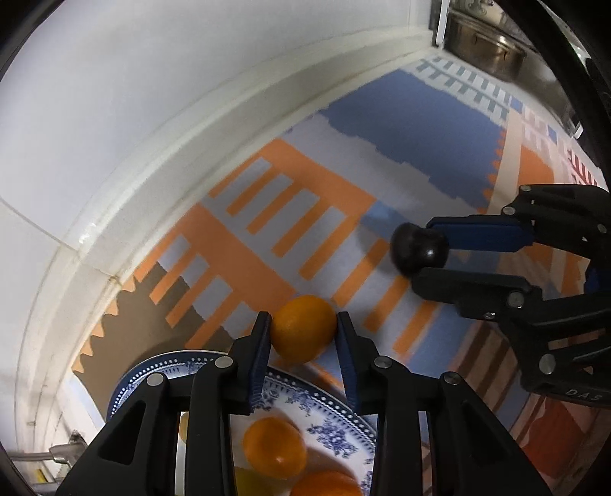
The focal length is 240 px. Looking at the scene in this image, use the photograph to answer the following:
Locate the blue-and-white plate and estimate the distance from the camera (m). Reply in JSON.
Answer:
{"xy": [306, 389], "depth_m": 0.107}

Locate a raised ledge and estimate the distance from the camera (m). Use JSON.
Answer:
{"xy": [160, 160], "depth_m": 0.146}

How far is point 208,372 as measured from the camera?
2.68 inches

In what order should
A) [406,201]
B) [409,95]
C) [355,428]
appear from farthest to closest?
[409,95] → [406,201] → [355,428]

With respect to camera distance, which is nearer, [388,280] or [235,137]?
[388,280]

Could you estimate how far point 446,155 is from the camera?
0.170 meters

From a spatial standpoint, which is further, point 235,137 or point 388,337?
point 235,137

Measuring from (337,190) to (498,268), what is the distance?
13.7cm

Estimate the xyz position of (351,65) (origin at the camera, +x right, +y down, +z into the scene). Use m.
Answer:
(0.062, -0.246, 0.216)

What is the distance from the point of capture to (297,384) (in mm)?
109

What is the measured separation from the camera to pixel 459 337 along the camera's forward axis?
0.117 m

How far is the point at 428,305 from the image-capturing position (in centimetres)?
12.8

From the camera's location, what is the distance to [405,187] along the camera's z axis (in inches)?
6.34

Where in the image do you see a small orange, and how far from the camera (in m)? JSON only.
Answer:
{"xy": [304, 328], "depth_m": 0.105}

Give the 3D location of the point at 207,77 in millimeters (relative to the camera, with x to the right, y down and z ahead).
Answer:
(-76, -145, 133)

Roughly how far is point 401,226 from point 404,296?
47 mm

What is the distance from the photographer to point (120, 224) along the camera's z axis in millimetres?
143

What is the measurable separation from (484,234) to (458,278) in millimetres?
35

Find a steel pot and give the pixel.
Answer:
(485,50)

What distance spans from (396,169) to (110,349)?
0.906ft

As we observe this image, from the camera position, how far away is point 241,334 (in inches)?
5.32
